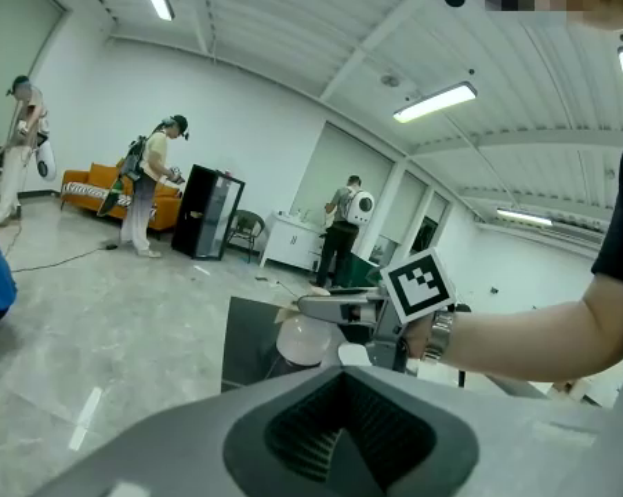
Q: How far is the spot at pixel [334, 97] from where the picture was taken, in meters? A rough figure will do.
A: 2.83 meters
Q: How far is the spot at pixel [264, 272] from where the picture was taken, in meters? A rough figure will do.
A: 2.79 meters
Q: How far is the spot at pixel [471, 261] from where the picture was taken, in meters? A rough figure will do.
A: 4.32 meters
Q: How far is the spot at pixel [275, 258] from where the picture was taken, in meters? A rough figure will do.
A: 3.02 meters
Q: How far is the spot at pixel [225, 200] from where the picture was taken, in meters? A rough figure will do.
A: 2.44 meters
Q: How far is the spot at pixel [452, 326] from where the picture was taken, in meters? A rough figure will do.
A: 0.19 meters
